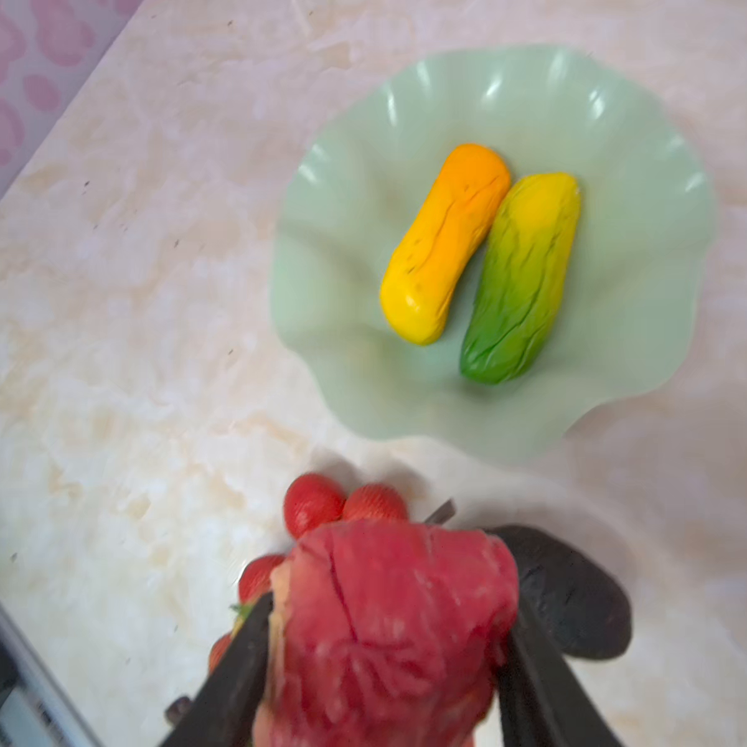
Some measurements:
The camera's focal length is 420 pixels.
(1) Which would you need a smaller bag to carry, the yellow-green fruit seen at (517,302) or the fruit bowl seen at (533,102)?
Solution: The yellow-green fruit
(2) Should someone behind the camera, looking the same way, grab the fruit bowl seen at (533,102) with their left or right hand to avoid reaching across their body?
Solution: Right
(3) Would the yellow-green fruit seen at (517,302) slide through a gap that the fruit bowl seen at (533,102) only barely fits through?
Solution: Yes
